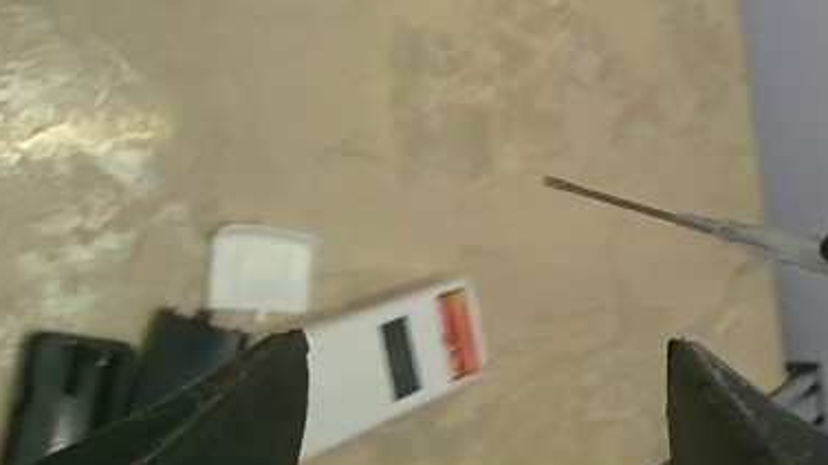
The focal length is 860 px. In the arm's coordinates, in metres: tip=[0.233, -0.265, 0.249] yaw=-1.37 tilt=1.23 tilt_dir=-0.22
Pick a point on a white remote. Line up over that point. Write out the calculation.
White remote: at (386, 364)
Spot straight below the gripper: (1, 368)
Error right in the image ≈ 0.155 m
Error up in the image ≈ 0.004 m
Image right, in the arm's axes = (cos(yaw), sin(yaw)) = (cos(-1.37), sin(-1.37)) = (0.199, -0.980)
Image up, in the arm's axes = (-sin(yaw), cos(yaw)) = (0.980, 0.199)
Move = error right * image right + error up * image up = 0.155 * (0.199, -0.980) + 0.004 * (0.980, 0.199) = (0.035, -0.151) m
Target = tip + move = (0.233, -0.265) + (0.035, -0.151) = (0.268, -0.416) m
Distance to move = sqrt(0.035^2 + (-0.151)^2) = 0.155 m
Lined up already (within 0.02 m)? 0.155 >= 0.02, so no
